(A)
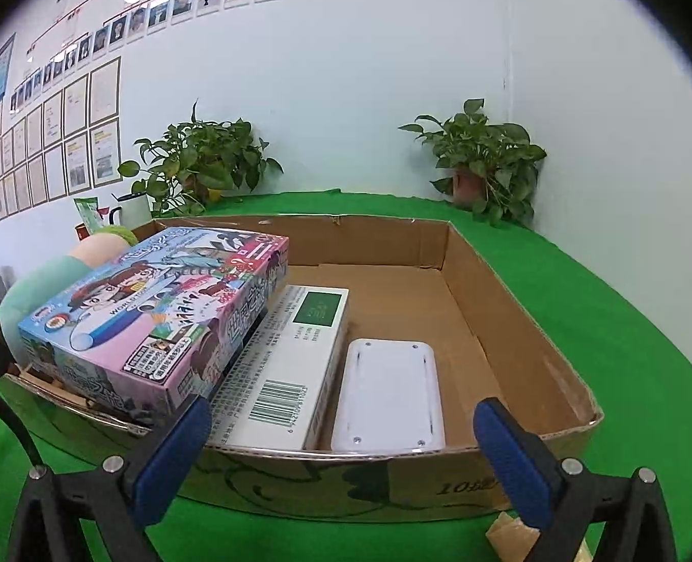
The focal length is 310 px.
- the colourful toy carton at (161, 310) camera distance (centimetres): 13.4
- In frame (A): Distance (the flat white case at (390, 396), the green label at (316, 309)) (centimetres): 10.0
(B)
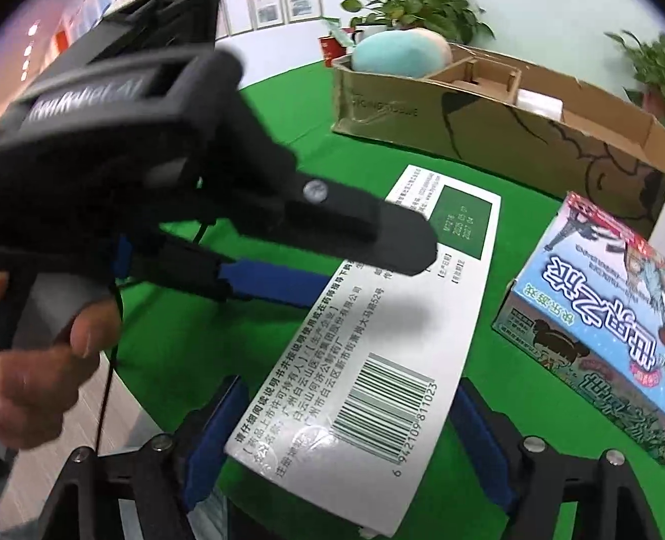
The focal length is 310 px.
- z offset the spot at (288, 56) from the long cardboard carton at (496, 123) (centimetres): 113.1
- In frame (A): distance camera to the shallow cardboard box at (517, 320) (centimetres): 19.6
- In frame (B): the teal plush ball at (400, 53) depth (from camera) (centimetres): 26.0
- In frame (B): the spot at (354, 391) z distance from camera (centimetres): 10.4
